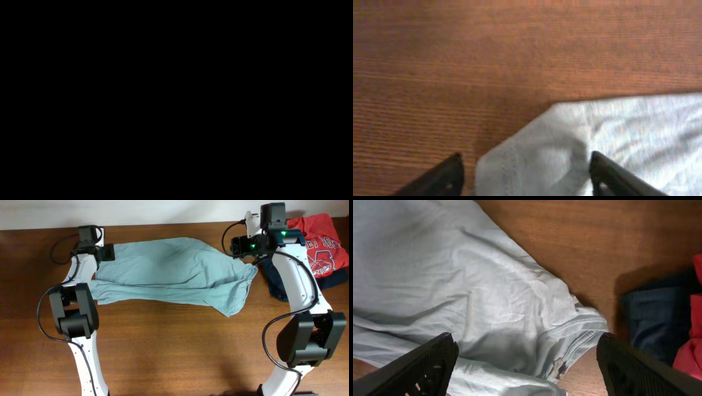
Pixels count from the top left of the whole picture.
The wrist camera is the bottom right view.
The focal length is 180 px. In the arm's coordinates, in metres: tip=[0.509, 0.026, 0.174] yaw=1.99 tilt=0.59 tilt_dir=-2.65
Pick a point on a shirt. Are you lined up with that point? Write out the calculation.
Shirt: pixel (451, 282)
Where the gripper would land: (532, 338)
Gap right in the picture ≈ -0.131 m
Gap up in the picture ≈ 0.089 m
Picture right, in the arm's axes = (cos(yaw), sin(yaw)) = (cos(1.99), sin(1.99)) = (-0.407, 0.913)
Picture up, in the arm's axes = (-sin(yaw), cos(yaw)) = (-0.913, -0.407)
Move = gap right × picture right + gap up × picture up = -0.131 × (-0.407, 0.913) + 0.089 × (-0.913, -0.407) = (-0.028, -0.156) m
Target = tip + move = (0.509, 0.026) + (-0.028, -0.156) = (0.481, -0.130) m
Distance to move = √((-0.028)² + (-0.156)²) = 0.158 m
Lined up (within 0.02 m)? 0.158 ≥ 0.02, so no
